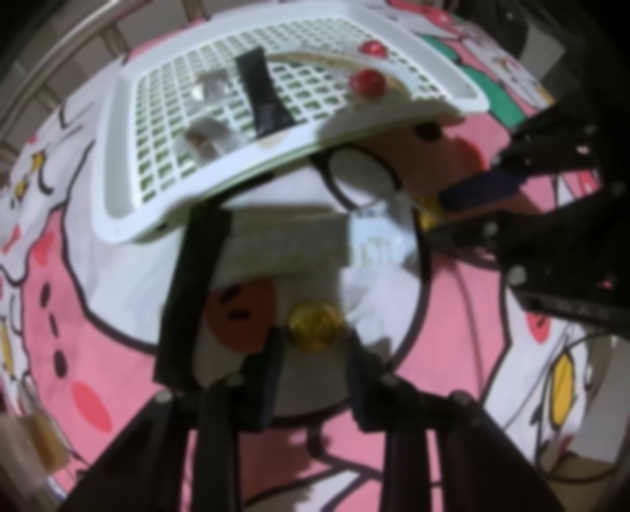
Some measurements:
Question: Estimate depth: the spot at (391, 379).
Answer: 7.8 centimetres

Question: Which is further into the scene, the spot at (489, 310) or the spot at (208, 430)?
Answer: the spot at (489, 310)

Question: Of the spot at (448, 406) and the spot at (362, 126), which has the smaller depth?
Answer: the spot at (448, 406)

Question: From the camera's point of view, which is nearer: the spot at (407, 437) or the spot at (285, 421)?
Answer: the spot at (407, 437)

